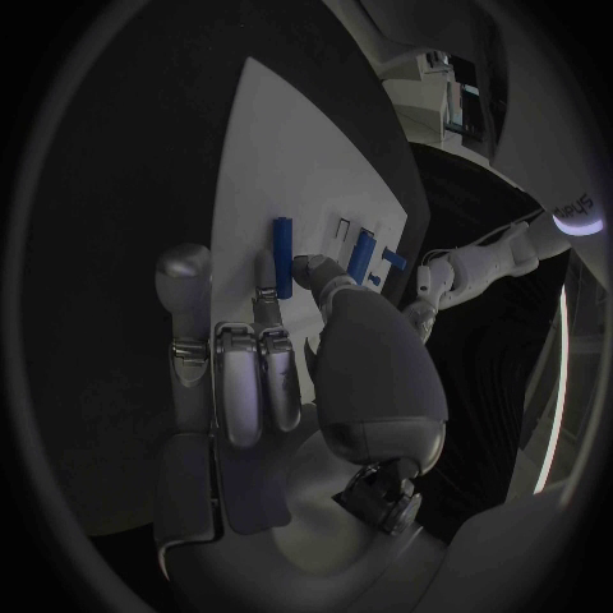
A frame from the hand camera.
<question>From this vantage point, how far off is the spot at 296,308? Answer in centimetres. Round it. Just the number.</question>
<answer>19</answer>
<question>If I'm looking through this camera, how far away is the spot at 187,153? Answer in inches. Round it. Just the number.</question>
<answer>3</answer>
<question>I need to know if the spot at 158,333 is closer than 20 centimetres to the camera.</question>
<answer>Yes.</answer>
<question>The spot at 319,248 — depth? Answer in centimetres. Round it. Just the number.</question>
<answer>17</answer>
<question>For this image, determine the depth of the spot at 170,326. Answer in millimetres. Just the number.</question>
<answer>102</answer>
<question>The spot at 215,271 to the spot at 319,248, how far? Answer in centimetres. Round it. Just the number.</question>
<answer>11</answer>
